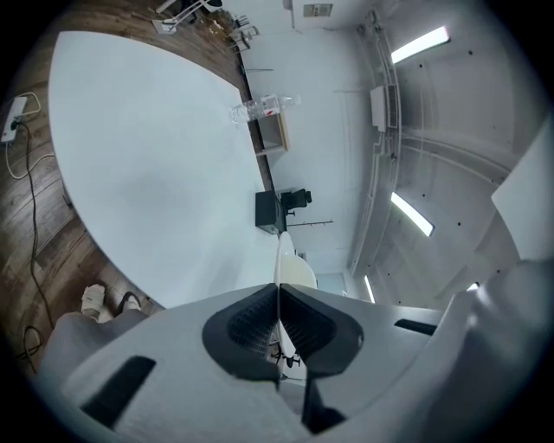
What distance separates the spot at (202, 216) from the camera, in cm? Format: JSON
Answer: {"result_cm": 23.8}
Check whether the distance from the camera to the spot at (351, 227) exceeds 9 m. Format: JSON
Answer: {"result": false}
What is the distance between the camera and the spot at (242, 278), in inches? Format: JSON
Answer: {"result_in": 14.1}
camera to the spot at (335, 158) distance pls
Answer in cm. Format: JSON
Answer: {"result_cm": 301.5}
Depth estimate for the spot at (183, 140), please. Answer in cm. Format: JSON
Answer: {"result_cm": 18.6}
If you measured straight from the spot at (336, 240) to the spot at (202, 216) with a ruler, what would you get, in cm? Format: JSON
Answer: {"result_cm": 497.6}
